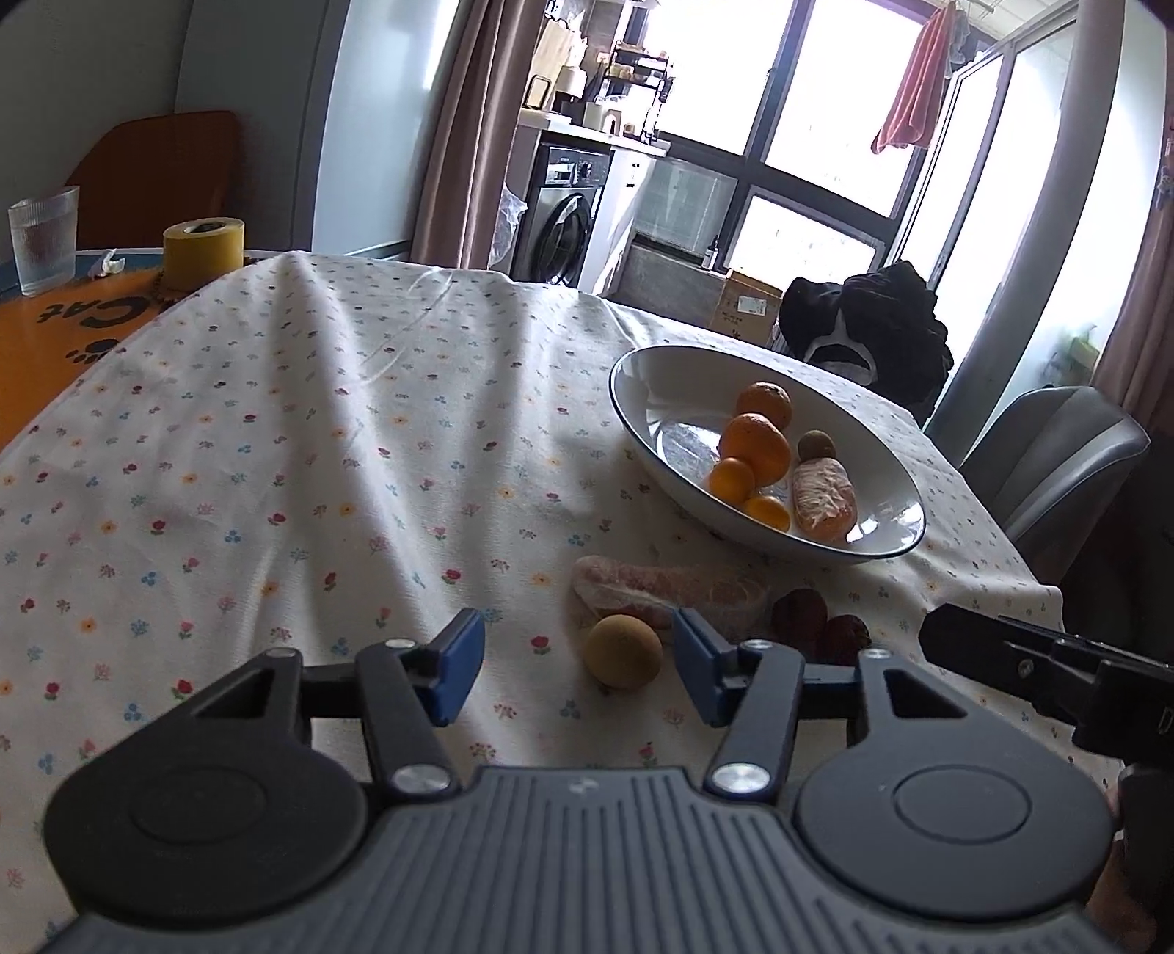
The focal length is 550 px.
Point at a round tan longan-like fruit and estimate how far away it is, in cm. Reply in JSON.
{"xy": [622, 650], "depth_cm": 18.0}
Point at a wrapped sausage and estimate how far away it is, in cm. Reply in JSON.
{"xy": [661, 595], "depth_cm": 20.6}
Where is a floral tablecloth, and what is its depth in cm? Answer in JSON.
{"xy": [294, 456], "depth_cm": 23.4}
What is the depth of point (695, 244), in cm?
267.1
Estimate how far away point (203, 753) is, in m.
0.05
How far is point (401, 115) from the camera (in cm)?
84.6
